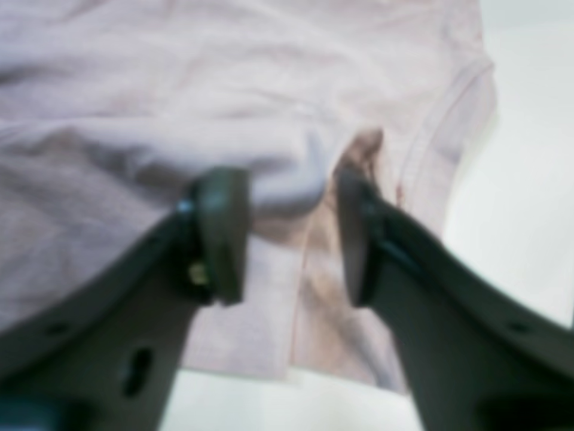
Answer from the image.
- The surface at (142, 154) closer than the surface at (468, 180)? Return JSON.
- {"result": true}
- Is the surface at (337, 52) less than 0.36m away from where the picture was taken? Return JSON.
- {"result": true}
- Find the distance between the surface at (489, 260) and the camera. Give it in m. Return JSON.
- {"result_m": 0.183}
- I want to know how far the surface at (489, 260) is from the surface at (468, 180). Give it in m. Return JSON.
- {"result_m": 0.047}
